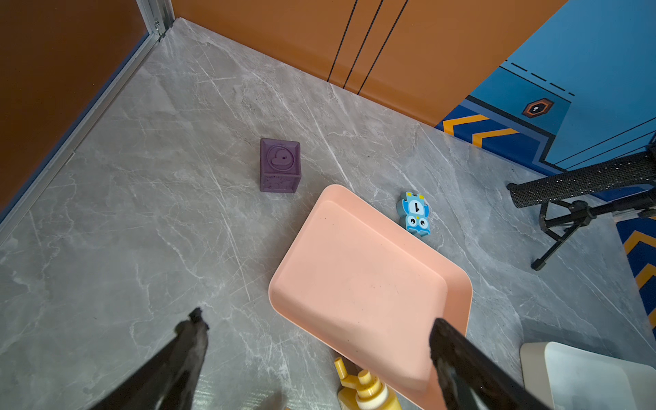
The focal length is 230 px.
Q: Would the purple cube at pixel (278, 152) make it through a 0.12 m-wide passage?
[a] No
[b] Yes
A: b
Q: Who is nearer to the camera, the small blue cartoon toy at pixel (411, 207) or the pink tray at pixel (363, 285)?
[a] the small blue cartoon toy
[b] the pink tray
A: b
